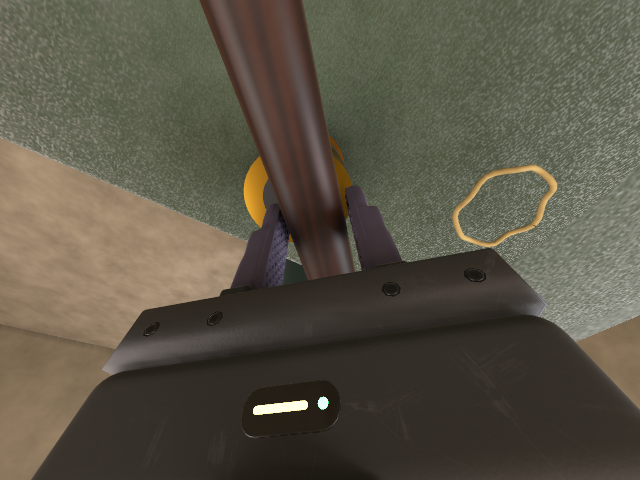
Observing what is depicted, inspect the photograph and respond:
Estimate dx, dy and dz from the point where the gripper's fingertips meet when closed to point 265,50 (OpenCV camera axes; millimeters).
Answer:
(-16, -42, -75)

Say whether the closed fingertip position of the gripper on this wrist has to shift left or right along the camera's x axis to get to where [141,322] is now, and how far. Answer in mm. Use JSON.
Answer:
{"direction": "left", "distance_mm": 54}

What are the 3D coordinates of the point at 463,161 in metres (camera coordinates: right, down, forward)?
(0.232, -0.127, 0.365)

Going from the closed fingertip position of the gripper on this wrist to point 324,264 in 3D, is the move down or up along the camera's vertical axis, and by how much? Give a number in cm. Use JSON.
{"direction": "down", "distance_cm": 3.6}

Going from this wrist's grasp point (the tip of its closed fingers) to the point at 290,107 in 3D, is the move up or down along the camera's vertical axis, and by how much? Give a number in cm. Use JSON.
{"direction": "up", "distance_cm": 2.9}

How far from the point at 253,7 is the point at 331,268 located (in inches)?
4.57

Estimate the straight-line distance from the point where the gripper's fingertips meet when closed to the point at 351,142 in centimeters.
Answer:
23.6

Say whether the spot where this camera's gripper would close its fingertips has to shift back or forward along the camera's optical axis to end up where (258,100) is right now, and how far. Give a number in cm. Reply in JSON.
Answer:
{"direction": "back", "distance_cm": 6.6}

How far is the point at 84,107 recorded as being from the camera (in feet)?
1.018

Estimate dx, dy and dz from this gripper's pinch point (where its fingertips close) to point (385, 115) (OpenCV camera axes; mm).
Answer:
(96, -157, 172)

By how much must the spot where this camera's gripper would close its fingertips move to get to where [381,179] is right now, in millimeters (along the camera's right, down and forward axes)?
(106, -81, 229)

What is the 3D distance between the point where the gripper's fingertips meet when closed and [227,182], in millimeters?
284

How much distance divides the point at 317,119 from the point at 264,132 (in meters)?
0.022

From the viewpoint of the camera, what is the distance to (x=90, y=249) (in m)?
1.370

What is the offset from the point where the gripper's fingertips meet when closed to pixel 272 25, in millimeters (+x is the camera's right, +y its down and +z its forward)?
(-13, -47, -79)

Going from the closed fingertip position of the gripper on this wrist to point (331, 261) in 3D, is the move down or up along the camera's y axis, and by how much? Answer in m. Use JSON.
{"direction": "down", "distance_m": 0.034}

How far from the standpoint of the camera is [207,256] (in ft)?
4.660

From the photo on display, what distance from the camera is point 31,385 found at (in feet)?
5.520

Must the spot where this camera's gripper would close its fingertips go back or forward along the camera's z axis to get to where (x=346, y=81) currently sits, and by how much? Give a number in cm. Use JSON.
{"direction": "forward", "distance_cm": 14.7}
